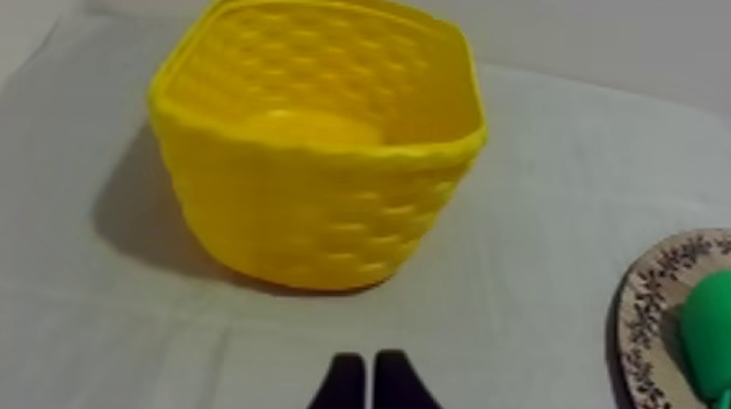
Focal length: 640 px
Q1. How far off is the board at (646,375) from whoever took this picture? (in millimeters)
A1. Close to 353 millimeters.

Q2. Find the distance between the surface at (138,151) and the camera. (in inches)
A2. Close to 18.8 inches.

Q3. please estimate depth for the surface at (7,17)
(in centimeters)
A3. Around 51.4 centimeters.

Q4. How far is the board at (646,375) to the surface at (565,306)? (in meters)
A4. Just about 0.077 meters.

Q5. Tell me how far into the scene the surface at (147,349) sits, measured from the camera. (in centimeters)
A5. Its depth is about 33.3 centimeters.

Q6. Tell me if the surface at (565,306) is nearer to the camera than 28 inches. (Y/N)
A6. Y

